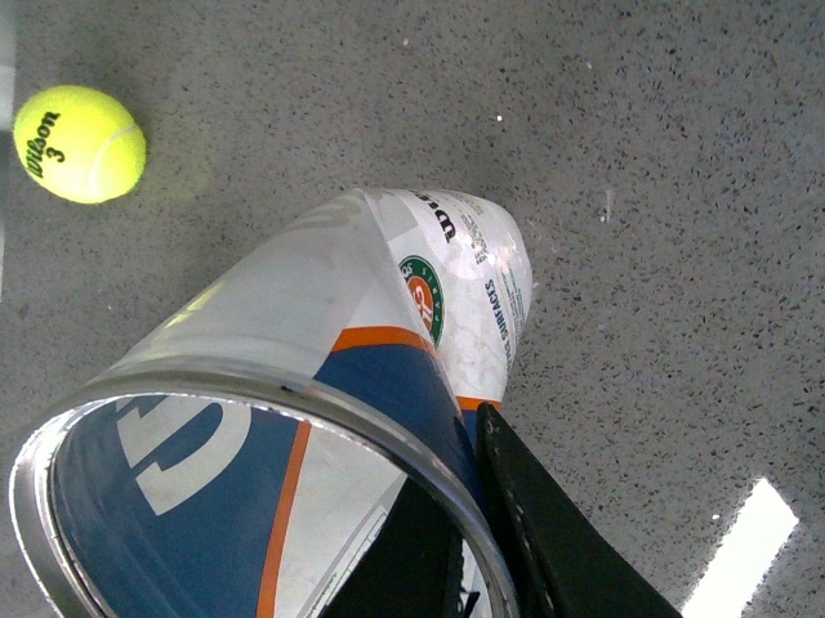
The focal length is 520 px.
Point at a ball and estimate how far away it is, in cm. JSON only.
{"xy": [79, 142], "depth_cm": 29.4}
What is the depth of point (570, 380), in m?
0.28
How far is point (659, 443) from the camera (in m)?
0.27
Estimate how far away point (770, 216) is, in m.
0.24
